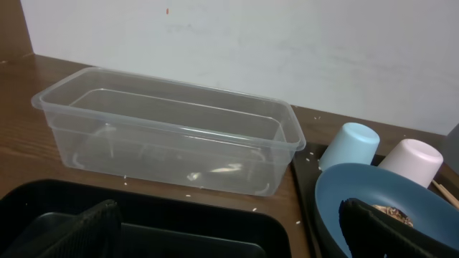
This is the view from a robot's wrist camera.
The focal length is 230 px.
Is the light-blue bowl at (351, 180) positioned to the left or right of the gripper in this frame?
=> right
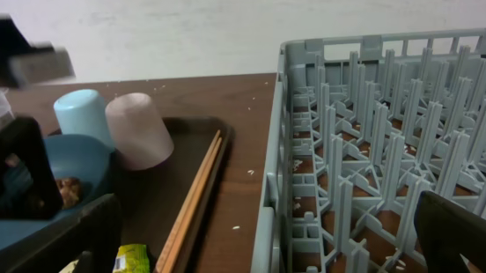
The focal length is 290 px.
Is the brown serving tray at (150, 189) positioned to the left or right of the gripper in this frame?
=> left
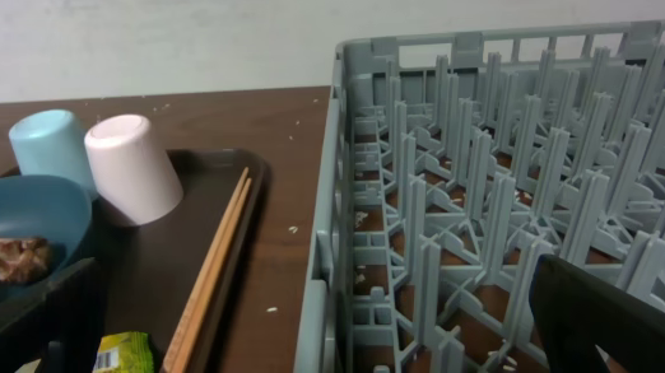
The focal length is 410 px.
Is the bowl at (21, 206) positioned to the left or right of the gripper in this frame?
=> left
